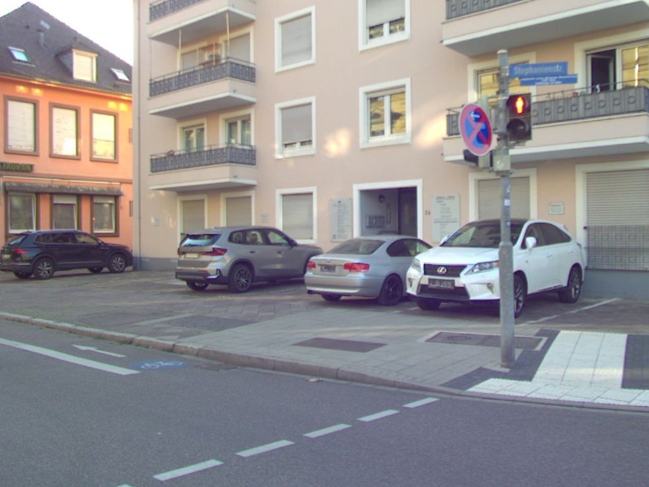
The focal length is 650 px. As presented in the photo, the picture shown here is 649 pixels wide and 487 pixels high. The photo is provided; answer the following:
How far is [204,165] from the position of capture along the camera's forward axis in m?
21.2

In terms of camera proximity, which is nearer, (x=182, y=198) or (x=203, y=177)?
(x=203, y=177)

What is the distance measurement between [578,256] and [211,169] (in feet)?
39.1

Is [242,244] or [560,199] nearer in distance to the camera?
[560,199]

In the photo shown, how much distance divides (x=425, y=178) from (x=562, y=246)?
504cm

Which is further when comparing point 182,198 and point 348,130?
point 182,198

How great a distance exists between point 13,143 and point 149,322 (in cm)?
2027

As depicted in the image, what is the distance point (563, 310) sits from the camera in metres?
12.0

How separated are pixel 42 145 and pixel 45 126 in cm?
88

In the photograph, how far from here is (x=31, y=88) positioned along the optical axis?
95.1 ft

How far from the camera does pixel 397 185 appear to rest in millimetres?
17567

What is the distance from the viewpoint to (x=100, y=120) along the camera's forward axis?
31609 mm

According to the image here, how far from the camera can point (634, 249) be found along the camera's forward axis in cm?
1375

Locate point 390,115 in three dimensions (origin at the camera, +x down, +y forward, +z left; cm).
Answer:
(-344, 1790, -183)

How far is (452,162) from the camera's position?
1532 centimetres

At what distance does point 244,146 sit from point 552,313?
43.7 feet

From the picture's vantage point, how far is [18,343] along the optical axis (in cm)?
1026

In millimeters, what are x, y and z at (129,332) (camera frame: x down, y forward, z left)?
(1462, 10994, 3283)

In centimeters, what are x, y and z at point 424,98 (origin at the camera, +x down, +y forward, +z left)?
(-370, 1693, -261)

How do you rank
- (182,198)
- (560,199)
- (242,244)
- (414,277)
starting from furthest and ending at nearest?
1. (182,198)
2. (242,244)
3. (560,199)
4. (414,277)

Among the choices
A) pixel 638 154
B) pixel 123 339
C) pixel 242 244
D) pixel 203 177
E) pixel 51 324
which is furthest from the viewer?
pixel 203 177

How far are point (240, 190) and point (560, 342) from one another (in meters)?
14.6

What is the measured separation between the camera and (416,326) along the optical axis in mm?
10334
